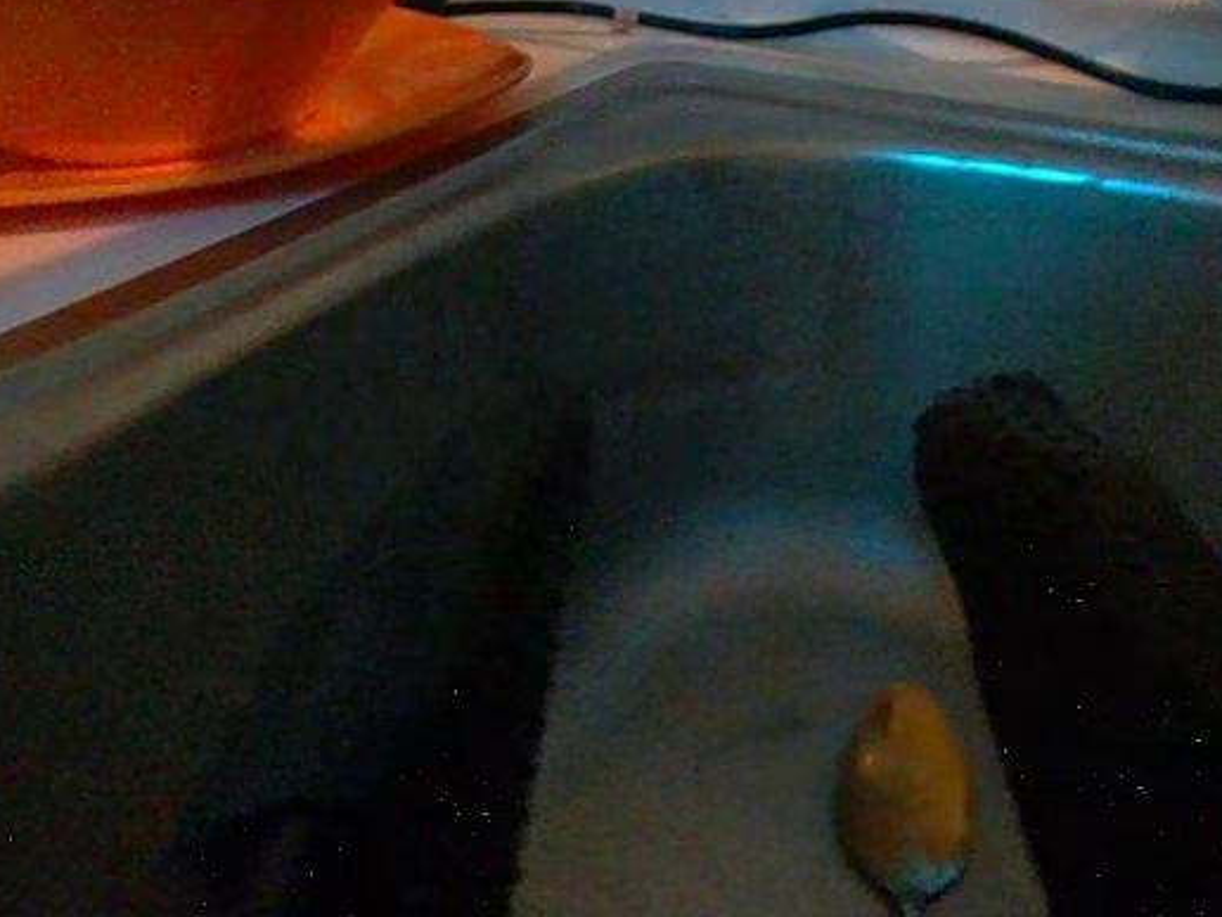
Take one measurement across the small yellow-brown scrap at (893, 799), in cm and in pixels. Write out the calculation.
True size ≈ 4.3 cm
Edges: (834, 799), (974, 799)
Apparent size = 974 − 834 = 140 px
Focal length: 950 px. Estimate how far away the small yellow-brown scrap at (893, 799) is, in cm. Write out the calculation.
Distance = focal length × true size / apparent size = 950 × 4.3 / 140 = 29.2 cm
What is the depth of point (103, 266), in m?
0.212
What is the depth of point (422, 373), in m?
0.235
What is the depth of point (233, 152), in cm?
26.1
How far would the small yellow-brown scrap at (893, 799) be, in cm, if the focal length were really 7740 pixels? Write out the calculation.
Distance = focal length × true size / apparent size = 7740 × 4.3 / 140 = 237.7 cm
